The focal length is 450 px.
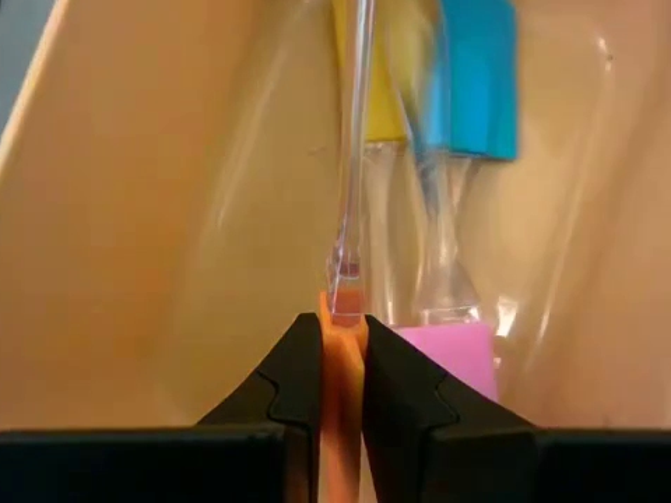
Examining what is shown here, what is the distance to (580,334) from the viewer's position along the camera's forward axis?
0.459 ft

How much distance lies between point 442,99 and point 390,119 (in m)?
0.017

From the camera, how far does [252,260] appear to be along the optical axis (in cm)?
14.9

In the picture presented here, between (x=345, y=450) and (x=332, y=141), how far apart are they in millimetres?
99

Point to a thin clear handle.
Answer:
(355, 126)

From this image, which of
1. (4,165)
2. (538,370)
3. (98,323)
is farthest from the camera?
(538,370)

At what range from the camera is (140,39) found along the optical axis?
0.105 metres

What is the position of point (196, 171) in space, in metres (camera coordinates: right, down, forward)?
(-0.045, -0.026, 0.144)

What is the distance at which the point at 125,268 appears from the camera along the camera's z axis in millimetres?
124

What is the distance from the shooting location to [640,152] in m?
0.145

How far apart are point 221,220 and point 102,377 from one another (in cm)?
6.1

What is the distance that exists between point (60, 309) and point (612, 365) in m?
0.152

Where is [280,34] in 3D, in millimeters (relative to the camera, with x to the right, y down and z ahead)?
(-19, -75, 155)

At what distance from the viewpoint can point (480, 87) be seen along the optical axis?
146 mm

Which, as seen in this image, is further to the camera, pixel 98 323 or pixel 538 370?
pixel 538 370

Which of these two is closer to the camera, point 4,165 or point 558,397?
point 4,165

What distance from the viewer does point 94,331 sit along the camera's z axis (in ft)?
0.387

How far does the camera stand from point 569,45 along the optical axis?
0.150 metres
